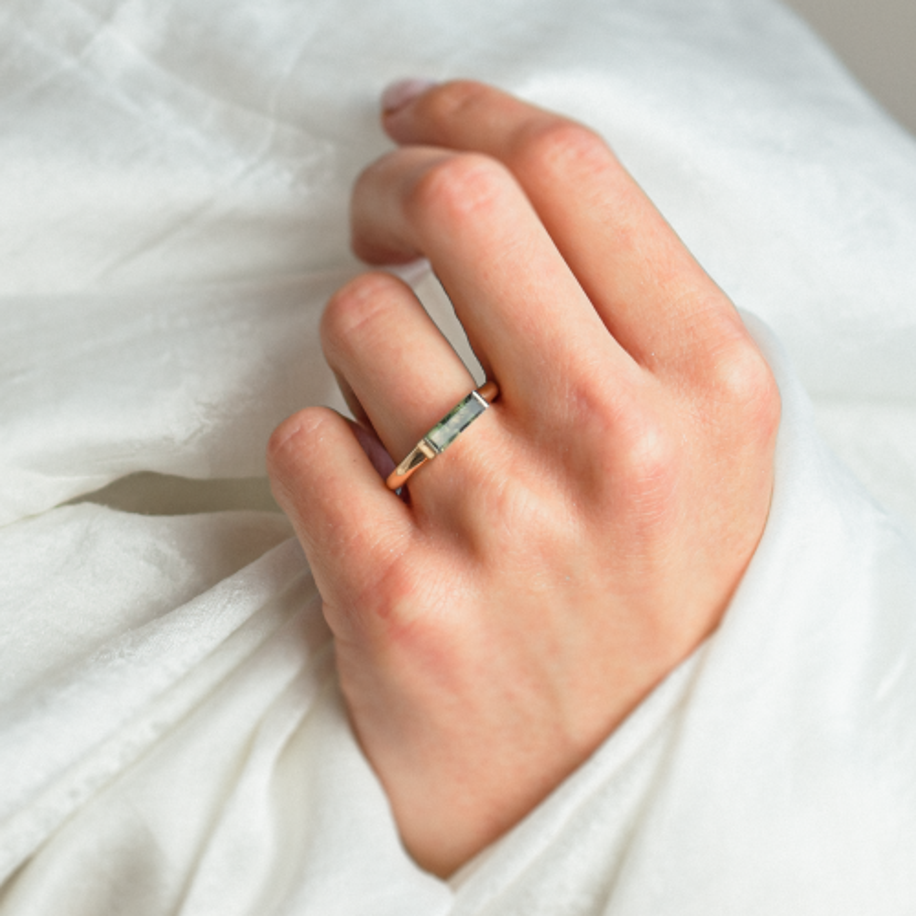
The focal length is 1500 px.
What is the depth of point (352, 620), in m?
0.19
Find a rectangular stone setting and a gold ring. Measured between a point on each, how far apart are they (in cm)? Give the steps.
Rectangular stone setting: pixel (457, 422), depth ≈ 19.1 cm
Gold ring: pixel (444, 433), depth ≈ 19.0 cm
Difference across the image ≈ 0.2 cm
Depth difference = 19.1 - 19.0 = 0.1 cm
Total distance = √(difference across the image² + depth difference²) = √(0.2² + 0.1²) = 0.2 cm
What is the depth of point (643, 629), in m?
0.19
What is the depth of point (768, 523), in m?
0.20
